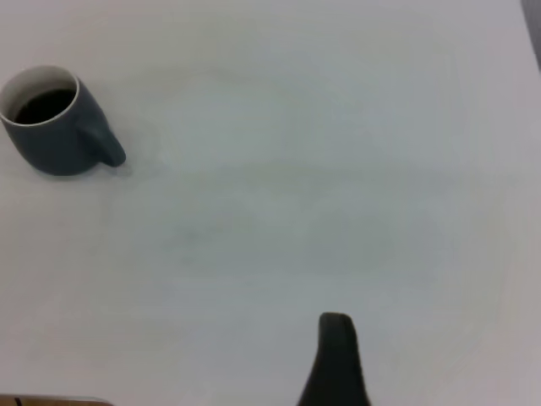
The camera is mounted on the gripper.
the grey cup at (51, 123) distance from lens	0.486 m
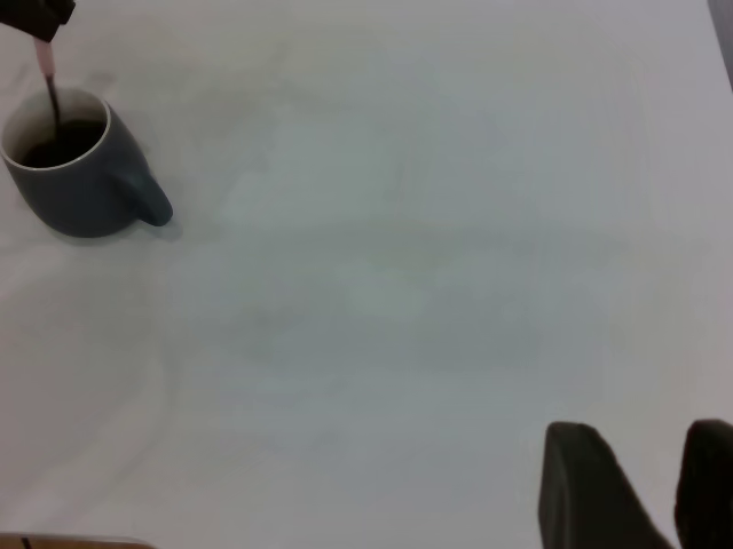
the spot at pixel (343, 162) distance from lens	0.604 m
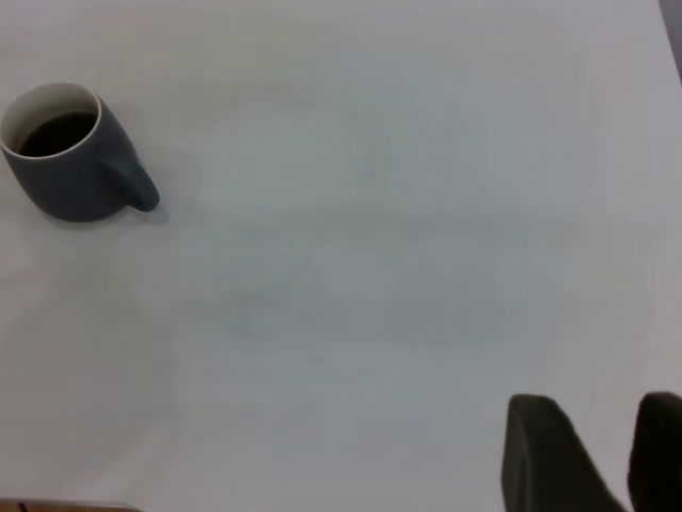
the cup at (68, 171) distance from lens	0.498 m
